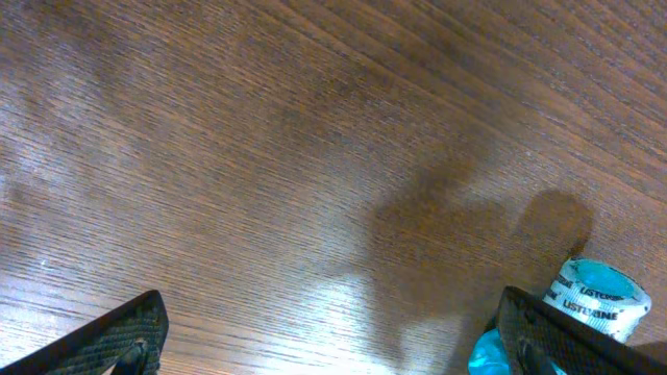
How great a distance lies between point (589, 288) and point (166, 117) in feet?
0.617

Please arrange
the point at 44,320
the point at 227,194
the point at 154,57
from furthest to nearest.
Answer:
the point at 44,320 → the point at 227,194 → the point at 154,57

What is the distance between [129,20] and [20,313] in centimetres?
14.8

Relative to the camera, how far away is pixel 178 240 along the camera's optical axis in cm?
14.5

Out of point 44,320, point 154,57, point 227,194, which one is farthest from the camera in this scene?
point 44,320

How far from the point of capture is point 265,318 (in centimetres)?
16.9

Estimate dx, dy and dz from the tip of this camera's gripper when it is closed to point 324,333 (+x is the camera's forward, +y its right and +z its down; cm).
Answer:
(8.2, -0.4, 4.3)

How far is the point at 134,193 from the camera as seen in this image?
133mm

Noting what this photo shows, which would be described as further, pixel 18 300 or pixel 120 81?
pixel 18 300

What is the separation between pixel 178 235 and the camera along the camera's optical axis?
144mm

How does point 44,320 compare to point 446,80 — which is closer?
point 446,80

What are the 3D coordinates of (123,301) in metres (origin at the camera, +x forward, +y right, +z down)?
(0.158, -0.100, 0.054)

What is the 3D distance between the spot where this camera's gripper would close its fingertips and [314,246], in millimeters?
57

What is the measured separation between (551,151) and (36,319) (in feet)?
0.803

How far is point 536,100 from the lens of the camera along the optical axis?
0.416 feet

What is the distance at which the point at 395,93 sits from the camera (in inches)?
4.81

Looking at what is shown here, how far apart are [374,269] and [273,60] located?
10.1cm

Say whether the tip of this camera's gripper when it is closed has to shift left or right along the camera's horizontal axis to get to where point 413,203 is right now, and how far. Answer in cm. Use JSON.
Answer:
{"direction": "right", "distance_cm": 3.4}

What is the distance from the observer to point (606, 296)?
144 mm

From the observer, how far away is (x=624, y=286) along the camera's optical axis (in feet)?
0.482

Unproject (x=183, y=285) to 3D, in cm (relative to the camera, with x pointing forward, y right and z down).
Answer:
(15.7, -7.0, 4.5)

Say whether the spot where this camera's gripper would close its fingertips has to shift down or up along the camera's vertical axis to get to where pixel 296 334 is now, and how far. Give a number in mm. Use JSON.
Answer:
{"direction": "down", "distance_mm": 43}

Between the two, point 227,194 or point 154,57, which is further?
point 227,194

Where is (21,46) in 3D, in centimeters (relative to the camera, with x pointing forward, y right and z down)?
(10.7, -10.0, -4.5)

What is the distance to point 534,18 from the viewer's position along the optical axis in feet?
0.373

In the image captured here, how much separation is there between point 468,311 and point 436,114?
111 mm

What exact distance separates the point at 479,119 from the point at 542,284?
102 millimetres
